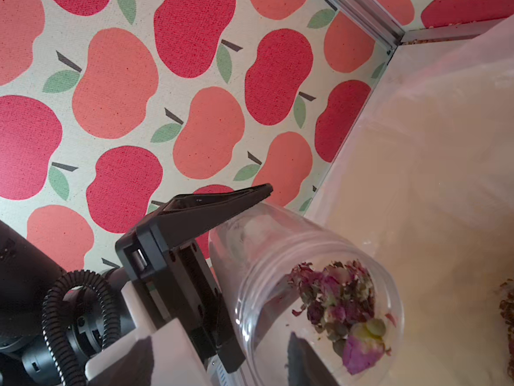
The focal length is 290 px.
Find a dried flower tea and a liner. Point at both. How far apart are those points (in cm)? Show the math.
Dried flower tea: pixel (338, 299), depth ≈ 12.5 cm
Liner: pixel (477, 141), depth ≈ 19.2 cm
Gap in the image plane ≈ 13.9 cm
Depth gap = 19.2 − 12.5 = 6.7 cm
Total distance = √(gap in the image plane² + depth gap²) = √(13.9² + 6.7²) = 15.4 cm
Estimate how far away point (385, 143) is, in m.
0.223
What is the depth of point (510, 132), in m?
0.181
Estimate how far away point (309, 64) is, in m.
0.623
